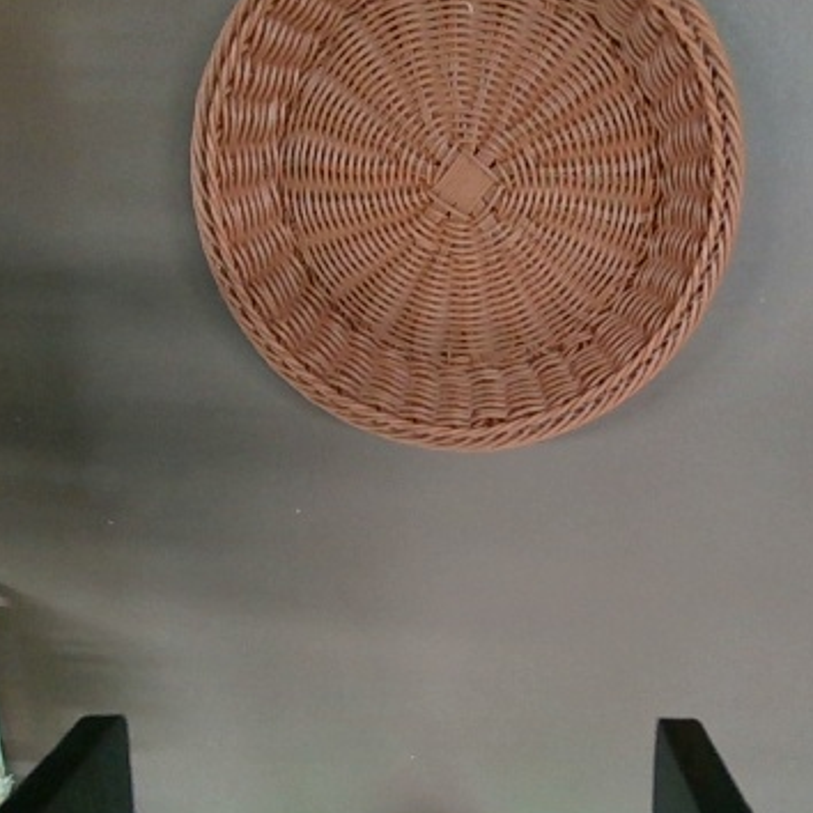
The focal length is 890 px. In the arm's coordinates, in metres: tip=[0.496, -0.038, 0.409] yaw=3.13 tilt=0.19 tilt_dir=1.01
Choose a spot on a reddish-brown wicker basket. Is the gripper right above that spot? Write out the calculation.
Reddish-brown wicker basket: at (465, 159)
Going straight down, the gripper lands at: (504, 322)
Gap right in the image ≈ -0.023 m
Gap up in the image ≈ 0.095 m
Image right, in the arm's axes = (cos(yaw), sin(yaw)) = (cos(3.13), sin(3.13)) = (-1.000, 0.012)
Image up, in the arm's axes = (-sin(yaw), cos(yaw)) = (-0.012, -1.000)
Move = gap right × image right + gap up × image up = -0.023 × (-1.000, 0.012) + 0.095 × (-0.012, -1.000) = (0.022, -0.095) m
Goal = tip + move = (0.496, -0.038) + (0.022, -0.095) = (0.518, -0.133) m
Length of the move = √(0.022² + (-0.095)²) = 0.098 m
Lined up (within 0.02 m)? 0.098 ≥ 0.02, so no
